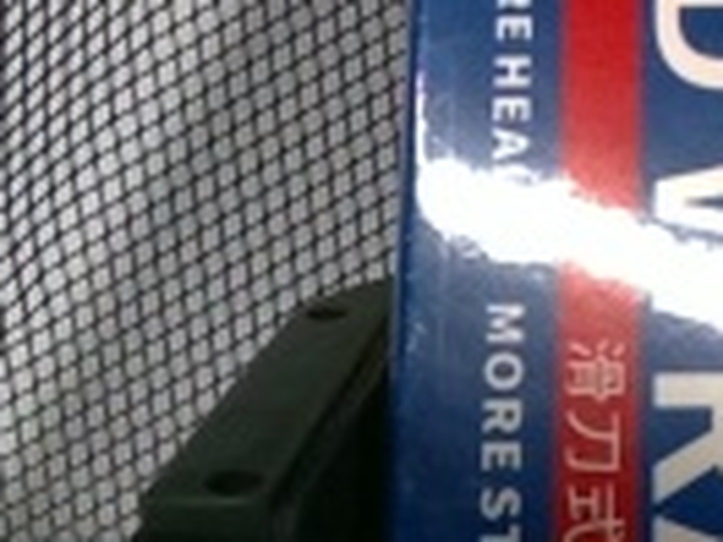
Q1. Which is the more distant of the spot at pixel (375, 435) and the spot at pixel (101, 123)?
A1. The spot at pixel (101, 123).

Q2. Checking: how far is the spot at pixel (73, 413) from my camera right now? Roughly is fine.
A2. Approximately 21 cm.

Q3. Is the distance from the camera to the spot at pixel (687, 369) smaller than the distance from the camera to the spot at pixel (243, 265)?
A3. Yes.

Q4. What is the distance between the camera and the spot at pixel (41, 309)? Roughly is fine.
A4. Approximately 21 cm.

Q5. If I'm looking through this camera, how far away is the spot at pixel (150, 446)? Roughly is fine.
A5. Approximately 20 cm.

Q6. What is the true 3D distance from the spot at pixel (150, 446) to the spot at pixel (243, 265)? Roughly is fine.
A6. Approximately 3 cm.

